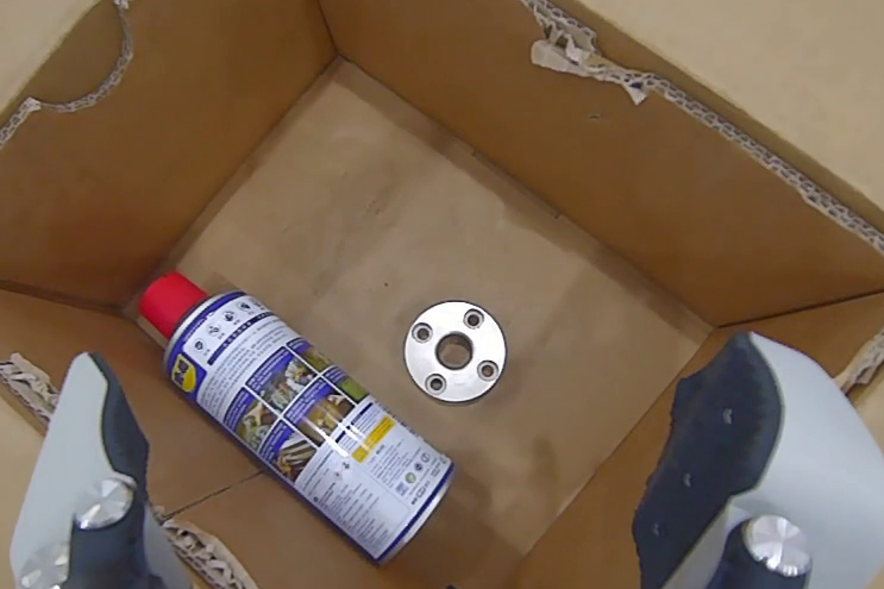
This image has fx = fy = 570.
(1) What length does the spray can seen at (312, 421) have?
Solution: 19.2 cm
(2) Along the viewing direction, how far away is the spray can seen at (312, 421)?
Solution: 27.9 cm
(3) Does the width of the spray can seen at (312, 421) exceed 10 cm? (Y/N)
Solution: N
